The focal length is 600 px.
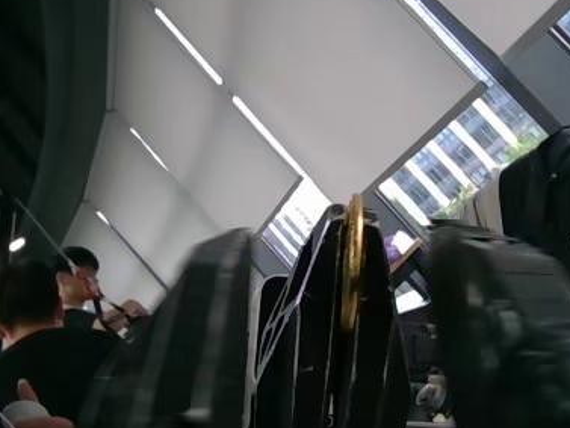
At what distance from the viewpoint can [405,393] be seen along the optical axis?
111mm

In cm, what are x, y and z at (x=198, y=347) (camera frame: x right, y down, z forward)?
(-0.9, 1.4, 6.5)

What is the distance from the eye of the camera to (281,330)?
11.4cm

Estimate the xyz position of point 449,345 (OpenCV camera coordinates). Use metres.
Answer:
(0.022, 0.017, 0.079)

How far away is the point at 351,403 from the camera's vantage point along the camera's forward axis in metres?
0.11

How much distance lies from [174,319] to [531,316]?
4.0 cm

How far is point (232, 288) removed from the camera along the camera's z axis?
0.243 ft

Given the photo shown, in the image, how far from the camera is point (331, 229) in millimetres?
114

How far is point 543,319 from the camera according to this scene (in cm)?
6.6

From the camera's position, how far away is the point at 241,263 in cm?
8.0

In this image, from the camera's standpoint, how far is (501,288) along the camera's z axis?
73 mm

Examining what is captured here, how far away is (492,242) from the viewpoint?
0.09 m

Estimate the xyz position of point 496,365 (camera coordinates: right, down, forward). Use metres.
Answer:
(0.024, 0.017, 0.067)
